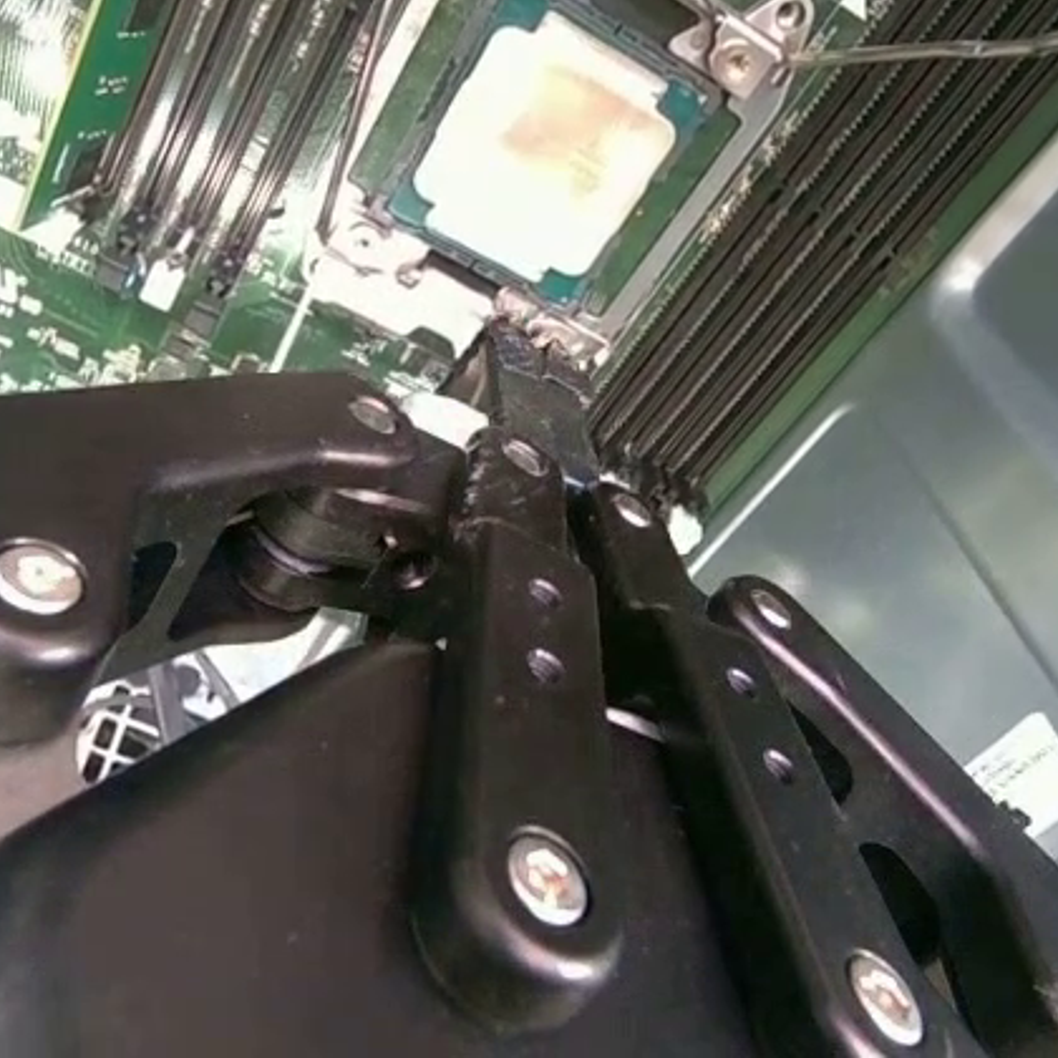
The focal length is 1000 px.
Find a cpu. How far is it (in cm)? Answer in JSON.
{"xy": [560, 137], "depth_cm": 20.1}
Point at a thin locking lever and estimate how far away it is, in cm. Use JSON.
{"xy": [940, 46], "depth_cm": 15.4}
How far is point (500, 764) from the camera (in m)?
0.07
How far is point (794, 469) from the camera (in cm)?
24.2
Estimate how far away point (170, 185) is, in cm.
21.2
